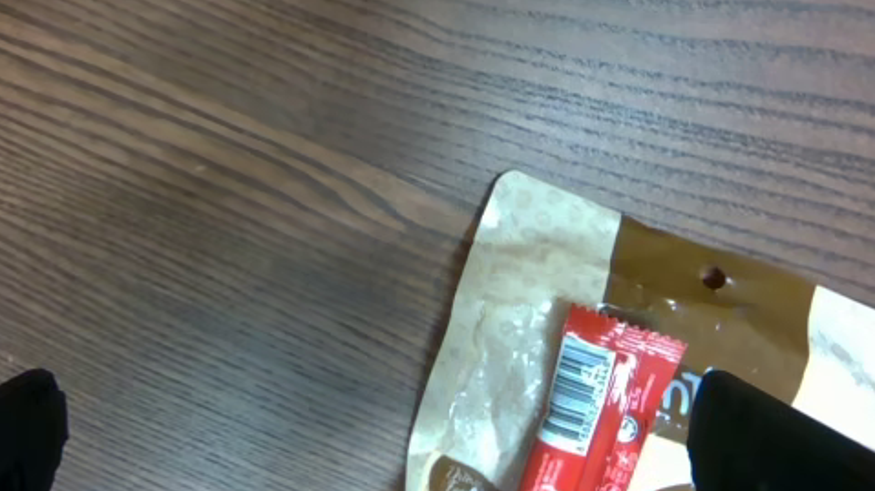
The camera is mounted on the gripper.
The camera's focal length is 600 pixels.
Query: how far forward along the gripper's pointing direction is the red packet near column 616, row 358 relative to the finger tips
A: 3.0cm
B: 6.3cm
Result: B: 6.3cm
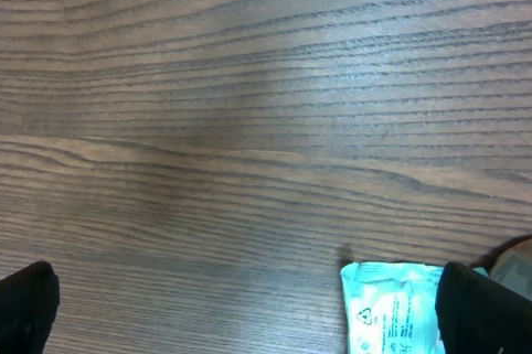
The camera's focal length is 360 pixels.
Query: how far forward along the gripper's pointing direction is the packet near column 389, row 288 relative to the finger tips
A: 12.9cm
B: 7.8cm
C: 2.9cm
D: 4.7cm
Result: B: 7.8cm
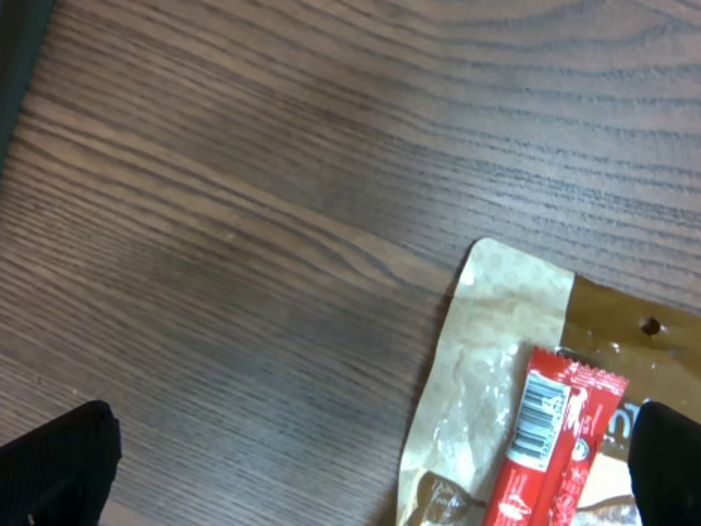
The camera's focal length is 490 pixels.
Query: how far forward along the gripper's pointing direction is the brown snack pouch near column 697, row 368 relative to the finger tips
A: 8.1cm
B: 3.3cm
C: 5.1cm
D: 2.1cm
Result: A: 8.1cm
